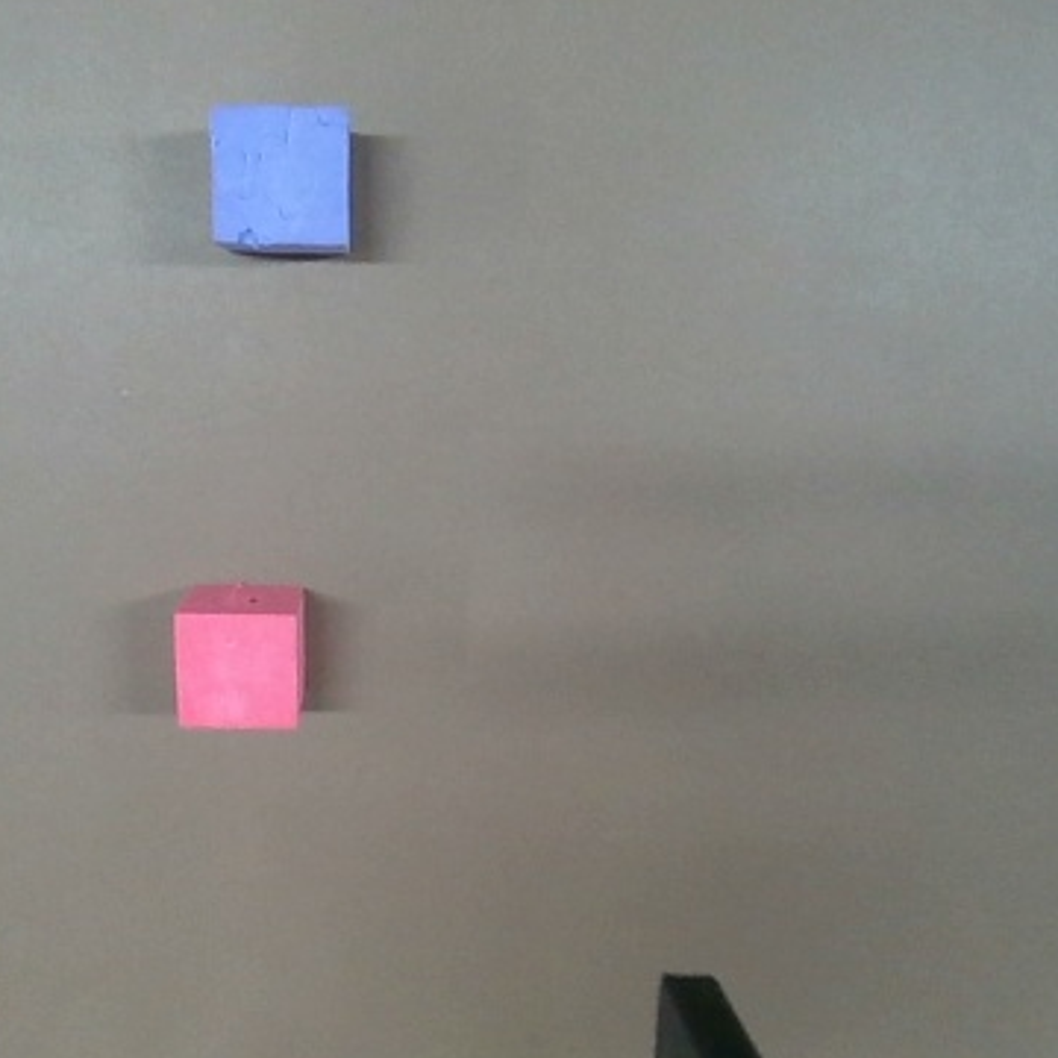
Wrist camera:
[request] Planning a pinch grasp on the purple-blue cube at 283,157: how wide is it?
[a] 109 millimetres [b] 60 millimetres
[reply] b
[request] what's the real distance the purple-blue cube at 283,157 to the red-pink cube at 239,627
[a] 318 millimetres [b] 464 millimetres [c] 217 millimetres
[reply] c
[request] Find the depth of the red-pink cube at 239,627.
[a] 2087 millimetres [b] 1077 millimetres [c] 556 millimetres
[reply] c
